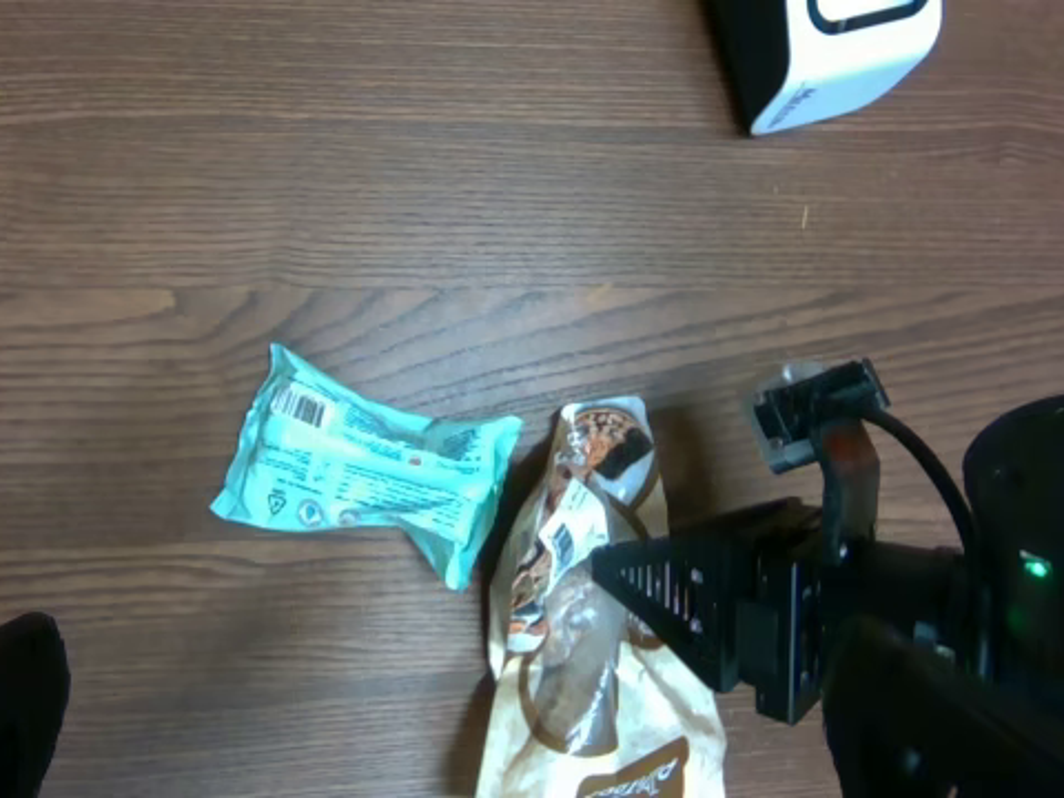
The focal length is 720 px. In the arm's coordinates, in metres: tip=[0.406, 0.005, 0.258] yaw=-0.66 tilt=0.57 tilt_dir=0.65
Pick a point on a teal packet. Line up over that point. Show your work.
Teal packet: pixel (346, 464)
Where the gripper would land: (349, 524)
Gap right in the image: about -0.001 m
Gap up in the image: about 0.028 m
Image right, in the arm's axes = (cos(yaw), sin(yaw)) = (cos(-0.66), sin(-0.66)) = (0.790, -0.613)
Image up, in the arm's axes = (-sin(yaw), cos(yaw)) = (0.613, 0.790)
Move = gap right * image right + gap up * image up = -0.001 * (0.790, -0.613) + 0.028 * (0.613, 0.790) = (0.016, 0.023) m
New position = tip + move = (0.406, 0.005) + (0.016, 0.023) = (0.422, 0.028) m
Length of the move = sqrt(0.016^2 + 0.023^2) = 0.028 m
Lined up already (within 0.02 m)? 0.028 >= 0.02, so no
